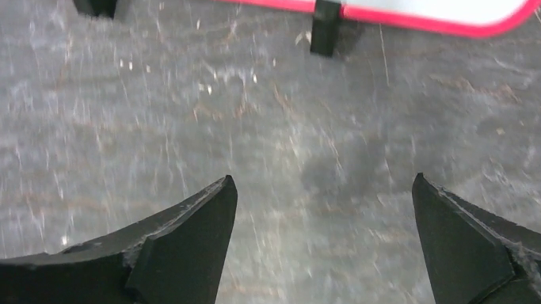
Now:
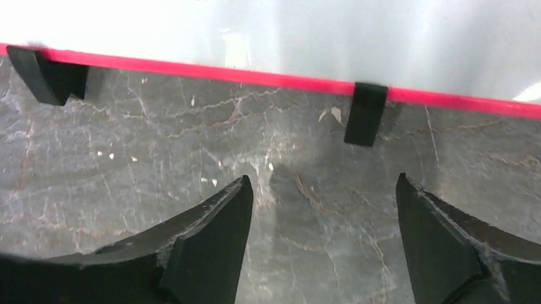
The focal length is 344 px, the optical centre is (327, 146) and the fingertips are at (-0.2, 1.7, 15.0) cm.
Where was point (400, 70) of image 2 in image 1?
out of view
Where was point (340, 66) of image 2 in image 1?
out of view
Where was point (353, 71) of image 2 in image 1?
out of view
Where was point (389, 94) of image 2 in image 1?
[342, 10]
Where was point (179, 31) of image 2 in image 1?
out of view
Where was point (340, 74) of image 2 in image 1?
out of view
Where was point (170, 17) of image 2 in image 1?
out of view
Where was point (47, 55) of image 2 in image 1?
out of view
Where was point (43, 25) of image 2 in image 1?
out of view
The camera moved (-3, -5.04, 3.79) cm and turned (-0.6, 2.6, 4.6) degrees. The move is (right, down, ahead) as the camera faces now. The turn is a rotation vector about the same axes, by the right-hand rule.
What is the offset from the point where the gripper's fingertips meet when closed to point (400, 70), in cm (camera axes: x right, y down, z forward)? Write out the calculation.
In image 1: out of view, so can't triangulate
Depth by eye ≈ 13.0 cm
Right of the camera = (x − centre x) × depth ÷ focal length = (400 − 327) × 13.0 ÷ 344 = 2.8 cm
Down from the camera = (y − centre y) × depth ÷ focal length = (70 − 146) × 13.0 ÷ 344 = -2.9 cm
From the fingertips = (right, down, depth) − fingertips = (2.8, -2.9, 13.0) − (-0.2, 1.7, 15.0) = (3.0, -4.6, -2.0) cm
Would the fingertips close on that exact spot? no
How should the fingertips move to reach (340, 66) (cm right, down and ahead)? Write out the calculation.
In image 1: out of view, so can't triangulate
Depth by eye ≈ 13.4 cm
Right of the camera = (x − centre x) × depth ÷ focal length = (340 − 327) × 13.4 ÷ 344 = 0.5 cm
Down from the camera = (y − centre y) × depth ÷ focal length = (66 − 146) × 13.4 ÷ 344 = -3.1 cm
From the fingertips = (right, down, depth) − fingertips = (0.5, -3.1, 13.4) − (-0.2, 1.7, 15.0) = (0.7, -4.8, -1.6) cm
Would the fingertips close on that exact spot? no
